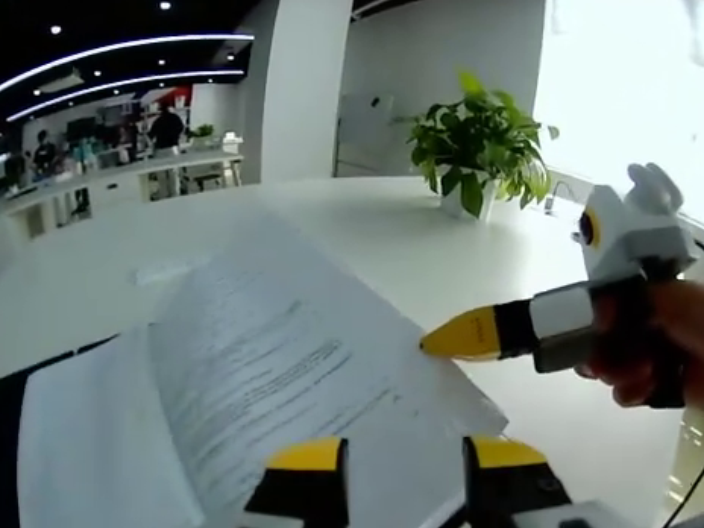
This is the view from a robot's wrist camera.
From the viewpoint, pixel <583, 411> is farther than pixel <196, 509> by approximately 7.3 centimetres.
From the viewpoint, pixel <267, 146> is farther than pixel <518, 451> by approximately 250.7 centimetres.
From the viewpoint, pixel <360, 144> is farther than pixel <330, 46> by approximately 92.4 centimetres.
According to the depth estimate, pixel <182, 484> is 13.9 centimetres from the camera.
